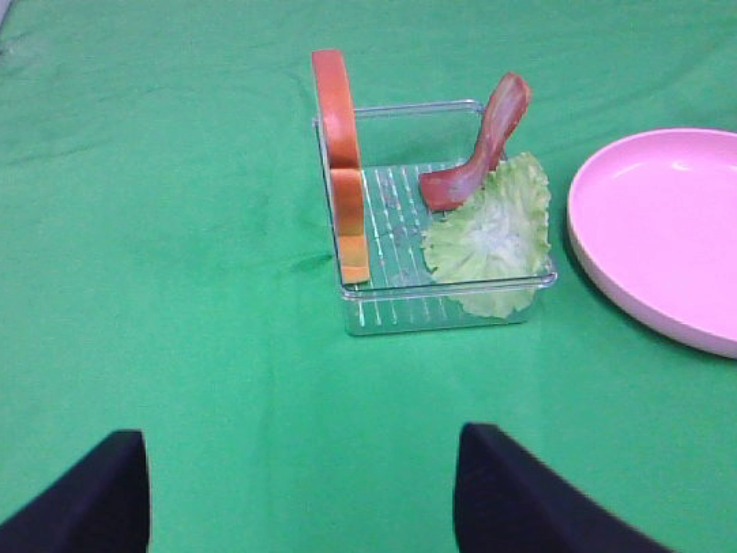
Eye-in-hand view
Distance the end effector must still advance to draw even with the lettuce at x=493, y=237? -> 14.0 in.
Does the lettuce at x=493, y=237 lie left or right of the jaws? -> Right.
